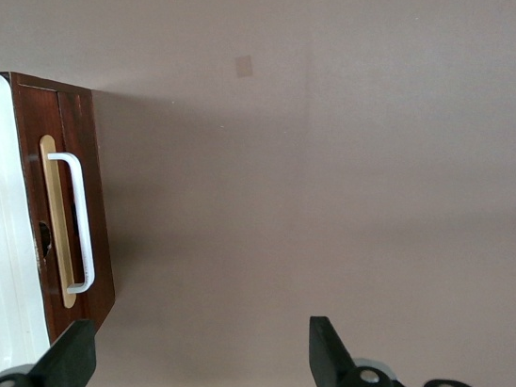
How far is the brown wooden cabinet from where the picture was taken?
It's about 46 cm away.
